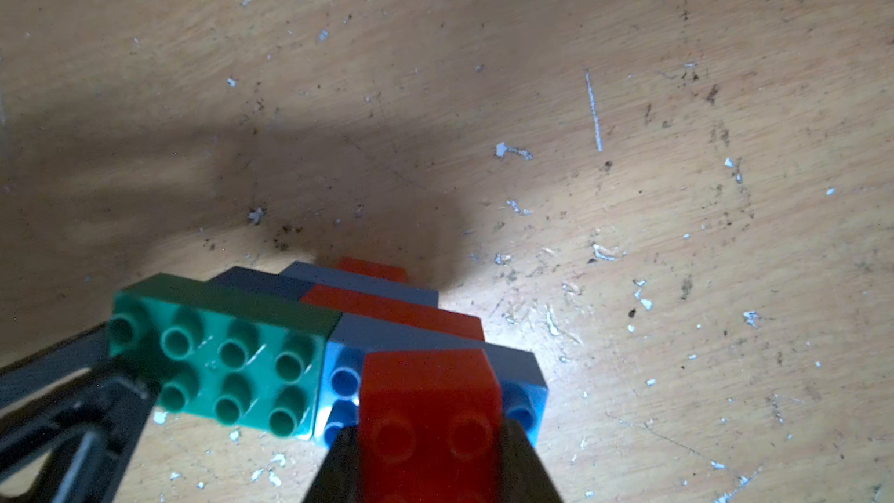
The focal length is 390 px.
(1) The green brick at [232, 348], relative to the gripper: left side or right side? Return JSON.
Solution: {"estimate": "left"}
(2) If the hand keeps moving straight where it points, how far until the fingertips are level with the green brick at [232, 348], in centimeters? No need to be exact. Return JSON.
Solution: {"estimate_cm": 2}
